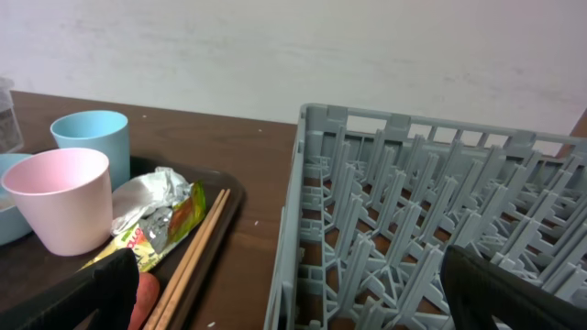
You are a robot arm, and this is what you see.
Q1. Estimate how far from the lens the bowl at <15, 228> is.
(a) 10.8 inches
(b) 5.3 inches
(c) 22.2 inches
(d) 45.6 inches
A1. (a)

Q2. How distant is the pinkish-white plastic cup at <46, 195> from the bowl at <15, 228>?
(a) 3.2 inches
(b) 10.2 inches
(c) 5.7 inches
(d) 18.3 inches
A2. (a)

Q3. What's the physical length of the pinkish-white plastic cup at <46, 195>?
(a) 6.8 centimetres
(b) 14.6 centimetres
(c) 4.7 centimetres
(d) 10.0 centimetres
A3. (d)

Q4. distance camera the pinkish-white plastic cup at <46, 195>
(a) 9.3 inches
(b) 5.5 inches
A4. (a)

